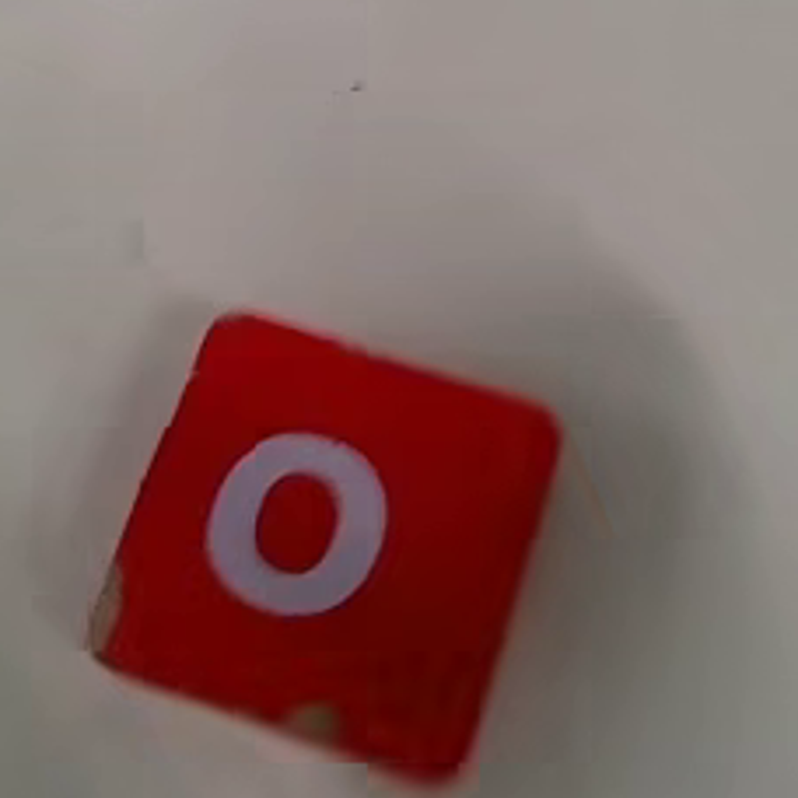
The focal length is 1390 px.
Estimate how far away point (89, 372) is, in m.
0.13
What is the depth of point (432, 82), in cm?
14.5
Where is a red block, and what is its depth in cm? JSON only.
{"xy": [341, 502], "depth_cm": 11.7}
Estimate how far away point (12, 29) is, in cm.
14.8
